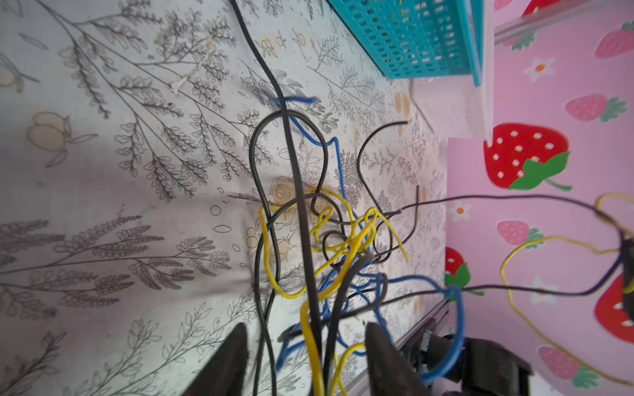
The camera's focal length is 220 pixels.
Operator: I want the depth gap: how far behind the surface at column 154, row 39 is the surface at column 315, row 72?
(a) 33.8 cm
(b) 17.4 cm
(c) 9.0 cm
Robot: c
Operator: Estimate the camera's range to the surface at column 367, row 132.
(a) 27.1 cm
(b) 14.7 cm
Robot: a
Operator: The surface at column 562, row 51 is how far from the camera?
(a) 112.6 cm
(b) 57.2 cm
(c) 29.1 cm
(d) 221.7 cm
Robot: b
Operator: 9.3 cm: is the surface at column 316, row 42 farther than that from the camera?
(a) No
(b) Yes
Robot: b
Operator: What's the 3D distance the surface at column 88, row 55 to the surface at column 367, row 132?
(a) 8.7 cm
(b) 24.4 cm
(c) 17.3 cm
(d) 12.2 cm
Robot: b
Operator: Work out how far the surface at column 102, row 110 is from the camera's viewpoint.
(a) 9.3 cm
(b) 5.7 cm
(c) 15.3 cm
Robot: a
Operator: Report the depth value at the surface at column 88, row 55.
(a) 4.6 cm
(b) 9.0 cm
Robot: b
Operator: what's the real distance the surface at column 154, row 39 to the surface at column 315, row 72
(a) 60.9 cm
(b) 5.7 cm
(c) 12.6 cm
(d) 27.7 cm
Robot: c
